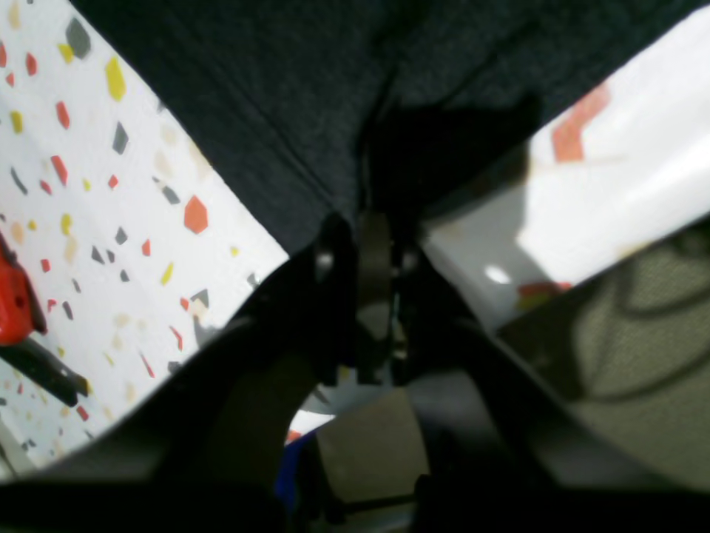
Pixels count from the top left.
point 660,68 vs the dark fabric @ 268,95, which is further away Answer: The dark fabric @ 268,95
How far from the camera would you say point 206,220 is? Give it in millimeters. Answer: ~146 mm
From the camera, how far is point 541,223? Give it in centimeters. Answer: ~9.4 cm
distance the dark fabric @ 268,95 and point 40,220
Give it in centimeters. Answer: ~16.4 cm
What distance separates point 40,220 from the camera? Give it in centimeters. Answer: ~20.8 cm
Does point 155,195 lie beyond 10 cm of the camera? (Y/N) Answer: Y
